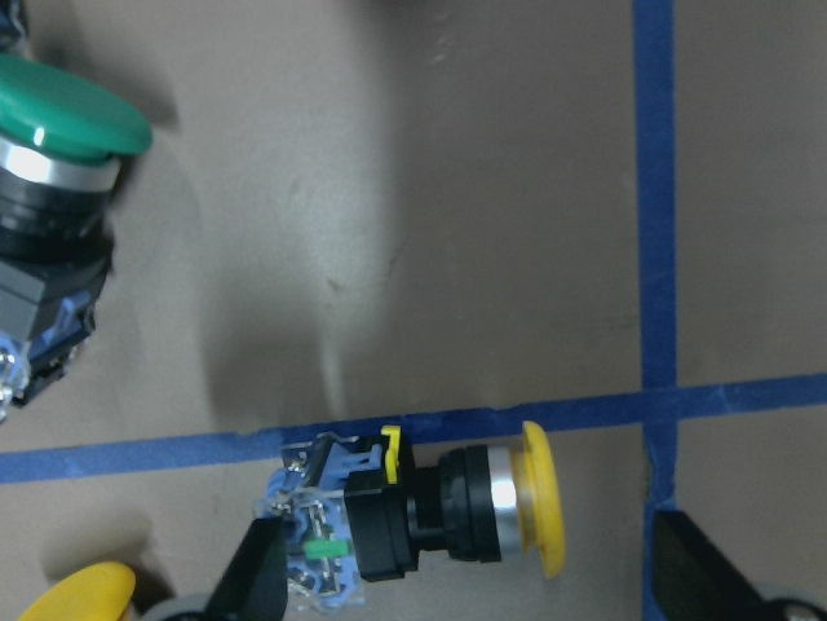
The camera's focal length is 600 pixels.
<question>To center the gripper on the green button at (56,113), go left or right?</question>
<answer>left</answer>
